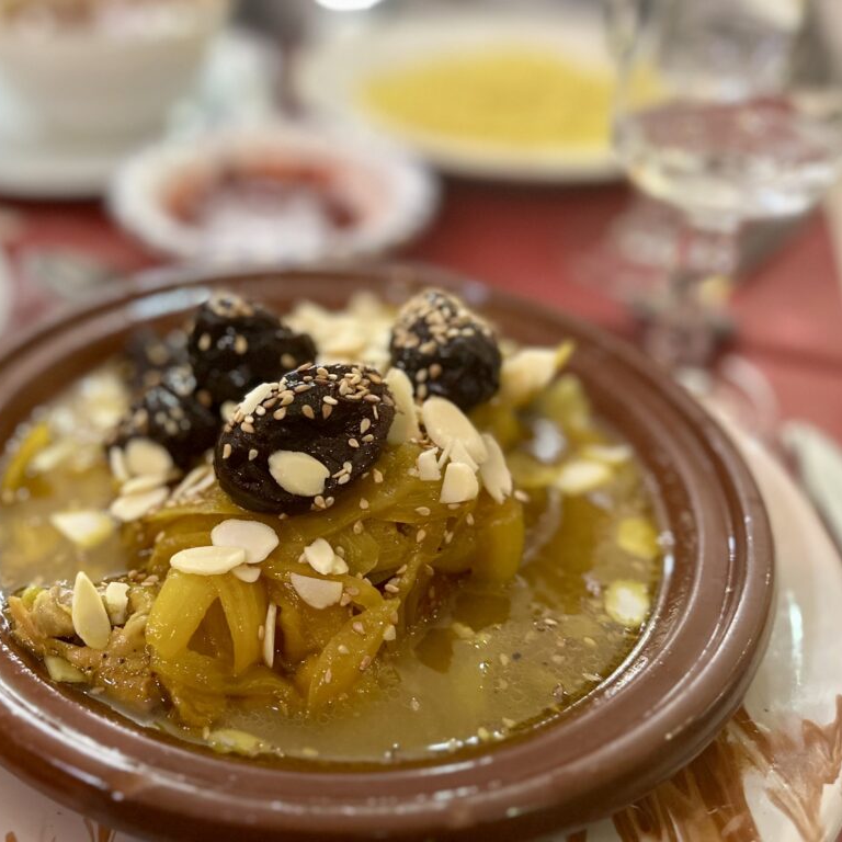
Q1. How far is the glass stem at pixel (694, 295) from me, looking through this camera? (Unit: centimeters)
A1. 44.9

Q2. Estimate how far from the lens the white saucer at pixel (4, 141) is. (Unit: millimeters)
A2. 610

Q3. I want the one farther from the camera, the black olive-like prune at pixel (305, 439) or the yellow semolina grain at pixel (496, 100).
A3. yellow semolina grain

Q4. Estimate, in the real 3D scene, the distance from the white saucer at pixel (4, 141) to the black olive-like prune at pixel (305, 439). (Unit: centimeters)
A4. 35.5

